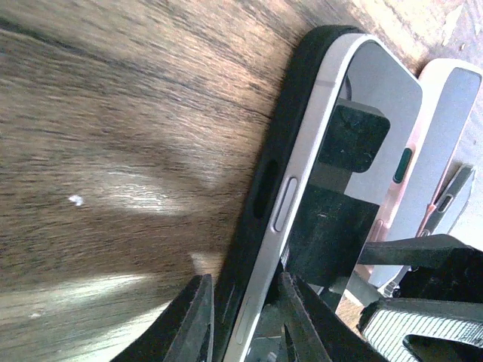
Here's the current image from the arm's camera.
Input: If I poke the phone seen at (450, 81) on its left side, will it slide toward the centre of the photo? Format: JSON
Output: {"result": "no"}
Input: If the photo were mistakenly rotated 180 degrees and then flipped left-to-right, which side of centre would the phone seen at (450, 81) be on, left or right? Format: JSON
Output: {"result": "right"}
